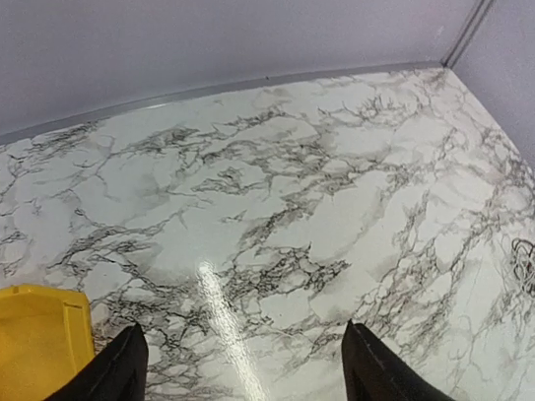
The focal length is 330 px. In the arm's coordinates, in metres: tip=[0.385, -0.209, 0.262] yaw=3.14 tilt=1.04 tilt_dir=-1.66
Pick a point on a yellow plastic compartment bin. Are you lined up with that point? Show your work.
Yellow plastic compartment bin: pixel (13, 342)
Where the gripper would land if lowered straight down: (208, 364)
Offset right in the picture: about -0.219 m
Offset up in the picture: about -0.007 m (as if seen from straight overhead; perspective puts the point's pixel above the landing spot)
Picture right, in the arm's axes = (cos(yaw), sin(yaw)) = (cos(3.14), sin(3.14)) = (-1.000, 0.002)
Picture up, in the arm's axes = (-sin(yaw), cos(yaw)) = (-0.002, -1.000)
Move = offset right * picture right + offset up * picture up = -0.219 * (-1.000, 0.002) + (-0.007) * (-0.002, -1.000) = (0.219, 0.007) m
New position = tip + move = (0.385, -0.209) + (0.219, 0.007) = (0.604, -0.202) m
Distance to move = sqrt(0.219^2 + 0.007^2) = 0.219 m
Lined up (within 0.02 m)? 0.219 >= 0.02, so no
